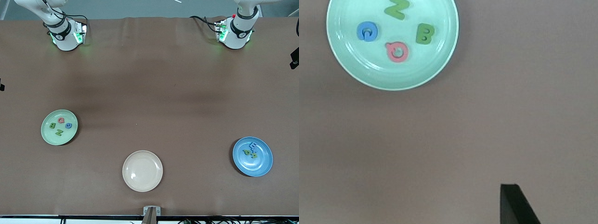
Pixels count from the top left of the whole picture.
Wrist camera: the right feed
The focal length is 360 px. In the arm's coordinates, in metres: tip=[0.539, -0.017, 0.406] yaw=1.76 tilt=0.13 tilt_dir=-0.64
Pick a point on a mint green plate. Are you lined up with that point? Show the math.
Mint green plate: at (394, 24)
Going straight down, the gripper lands at: (434, 46)
Gap right in the picture ~ -0.062 m
Gap up in the picture ~ 0.032 m
Picture right, in the arm's axes = (cos(yaw), sin(yaw)) = (cos(1.76), sin(1.76)) = (-0.188, 0.982)
Picture up, in the arm's axes = (-sin(yaw), cos(yaw)) = (-0.982, -0.188)
Move = gap right * picture right + gap up * picture up = -0.062 * (-0.188, 0.982) + 0.032 * (-0.982, -0.188) = (-0.020, -0.067) m
Goal = tip + move = (0.539, -0.017) + (-0.020, -0.067) = (0.519, -0.084) m
Distance to move = sqrt((-0.020)**2 + (-0.067)**2) = 0.070 m
Lined up (within 0.02 m)? 0.070 >= 0.02, so no
